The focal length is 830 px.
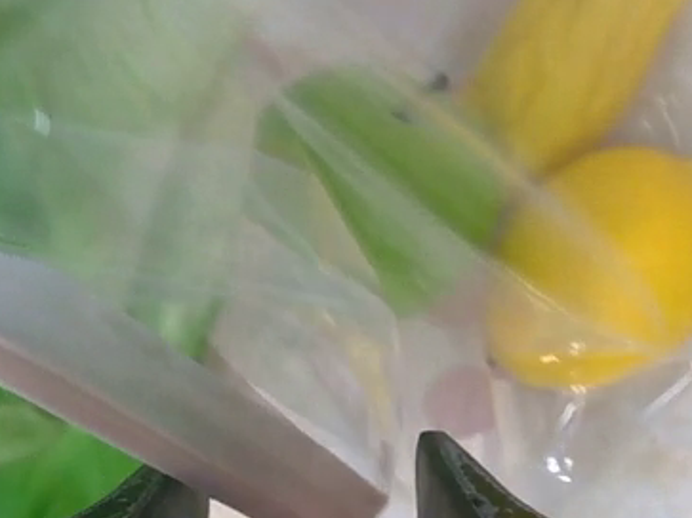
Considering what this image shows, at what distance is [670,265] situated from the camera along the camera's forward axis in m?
0.25

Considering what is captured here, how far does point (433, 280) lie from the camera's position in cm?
26.9

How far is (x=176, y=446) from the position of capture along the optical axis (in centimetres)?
11.7

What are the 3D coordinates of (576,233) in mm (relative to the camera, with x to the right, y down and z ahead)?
(71, -7, 256)

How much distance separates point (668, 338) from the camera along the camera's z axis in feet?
0.89

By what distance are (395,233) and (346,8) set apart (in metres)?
0.12

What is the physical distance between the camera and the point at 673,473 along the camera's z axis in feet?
0.95

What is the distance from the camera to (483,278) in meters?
0.27

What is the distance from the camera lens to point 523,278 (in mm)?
260

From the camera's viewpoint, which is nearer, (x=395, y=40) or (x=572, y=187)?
(x=572, y=187)

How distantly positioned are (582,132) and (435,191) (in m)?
0.06

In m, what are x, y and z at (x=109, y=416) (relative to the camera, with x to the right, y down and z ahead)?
(-0.034, 0.023, 0.117)

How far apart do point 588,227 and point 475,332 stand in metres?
0.05

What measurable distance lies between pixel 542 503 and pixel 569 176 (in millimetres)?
125

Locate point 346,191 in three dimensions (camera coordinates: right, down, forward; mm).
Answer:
(0, -21, 264)

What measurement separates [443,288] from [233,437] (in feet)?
0.51

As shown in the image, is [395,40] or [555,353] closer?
[555,353]

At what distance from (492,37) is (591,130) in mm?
56

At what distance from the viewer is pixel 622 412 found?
0.29 m

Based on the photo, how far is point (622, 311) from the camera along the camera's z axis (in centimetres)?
25.6
